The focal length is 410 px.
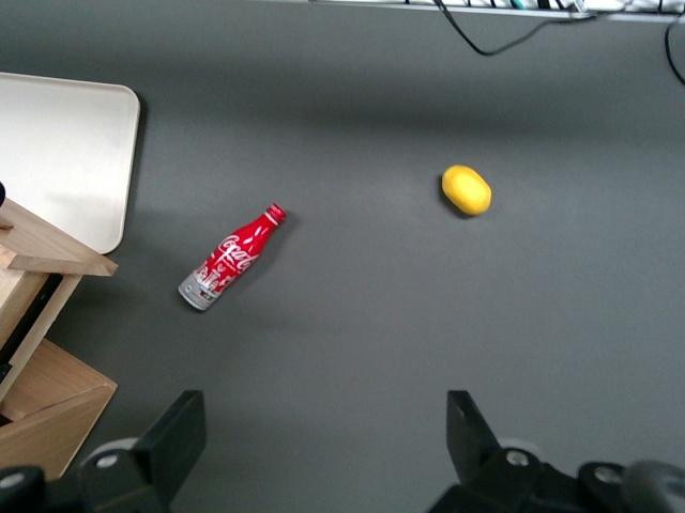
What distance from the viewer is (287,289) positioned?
2.114 ft

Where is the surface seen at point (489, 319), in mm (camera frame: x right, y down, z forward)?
(221, 97, 640)

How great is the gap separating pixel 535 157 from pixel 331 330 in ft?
1.39

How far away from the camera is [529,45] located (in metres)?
0.66

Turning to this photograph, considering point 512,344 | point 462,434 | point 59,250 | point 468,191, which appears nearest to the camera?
point 462,434

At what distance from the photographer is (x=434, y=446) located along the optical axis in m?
0.64

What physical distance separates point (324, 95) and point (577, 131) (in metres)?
0.41

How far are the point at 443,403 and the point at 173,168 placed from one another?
1.845ft

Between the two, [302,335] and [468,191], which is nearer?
[468,191]

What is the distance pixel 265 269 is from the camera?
2.118ft

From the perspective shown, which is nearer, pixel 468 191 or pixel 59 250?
pixel 59 250

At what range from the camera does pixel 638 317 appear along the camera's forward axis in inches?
25.15

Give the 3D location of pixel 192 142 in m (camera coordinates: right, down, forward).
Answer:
(-0.247, -0.182, 0.654)

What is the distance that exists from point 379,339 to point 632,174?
0.48m

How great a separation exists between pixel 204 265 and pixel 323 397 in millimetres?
270

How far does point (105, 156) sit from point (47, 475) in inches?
18.66

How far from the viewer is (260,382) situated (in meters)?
0.64

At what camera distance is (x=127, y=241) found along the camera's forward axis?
0.65m

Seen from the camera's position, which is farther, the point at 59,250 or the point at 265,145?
the point at 265,145

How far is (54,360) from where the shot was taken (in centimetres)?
60.3

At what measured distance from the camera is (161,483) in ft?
0.35

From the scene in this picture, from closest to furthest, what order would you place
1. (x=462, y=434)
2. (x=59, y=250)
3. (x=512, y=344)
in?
(x=462, y=434) → (x=59, y=250) → (x=512, y=344)

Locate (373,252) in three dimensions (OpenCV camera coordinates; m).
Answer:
(0.040, -0.007, 0.645)
